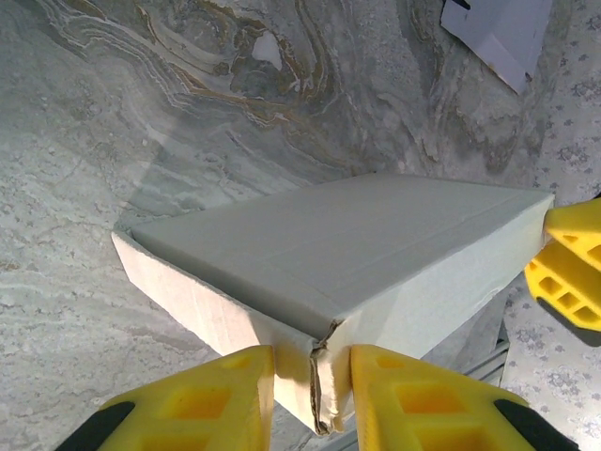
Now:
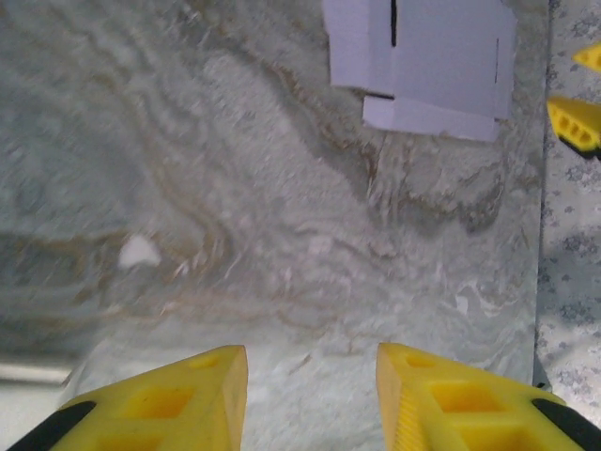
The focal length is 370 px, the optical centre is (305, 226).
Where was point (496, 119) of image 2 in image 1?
[526, 73]
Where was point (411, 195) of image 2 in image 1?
[457, 112]
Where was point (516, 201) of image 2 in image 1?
[521, 159]
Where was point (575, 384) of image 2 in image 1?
[530, 341]
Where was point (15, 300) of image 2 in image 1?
[170, 43]
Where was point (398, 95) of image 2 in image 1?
[472, 8]
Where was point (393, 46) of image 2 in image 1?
out of view
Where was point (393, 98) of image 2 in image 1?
[468, 8]
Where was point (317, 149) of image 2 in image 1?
[406, 29]
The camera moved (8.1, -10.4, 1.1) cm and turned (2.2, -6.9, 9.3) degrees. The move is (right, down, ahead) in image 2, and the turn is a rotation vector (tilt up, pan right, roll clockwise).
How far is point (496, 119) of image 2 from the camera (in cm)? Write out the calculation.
Same point in image 1: (526, 73)
Lens distortion: small
Corrected for the turn = (526, 73) rotated by (-2.2, 6.9, -9.3) degrees = (557, 39)
Disparity in y = 39 − 119 = -80 px
Pixels from centre = 39 − 226 = -187 px
Depth = (focal length × move down − pixels from centre × move ahead) ÷ disparity = (370 × (-10.4) − (-187) × 1.1) ÷ (-80) = (-3848 − (-205.7)) ÷ (-80) = -3642.3 ÷ (-80) = 45.5 cm
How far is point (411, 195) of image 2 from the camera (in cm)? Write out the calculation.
Same point in image 1: (457, 112)
Lens distortion: small
Corrected for the turn = (457, 112) rotated by (-2.2, 6.9, -9.3) degrees = (489, 94)
Disparity in y = 94 − 195 = -101 px
Pixels from centre = 94 − 226 = -132 px
Depth = (focal length × move down − pixels from centre × move ahead) ÷ disparity = (370 × (-10.4) − (-132) × 1.1) ÷ (-101) = (-3848 − (-145.2)) ÷ (-101) = -3702.8 ÷ (-101) = 36.7 cm
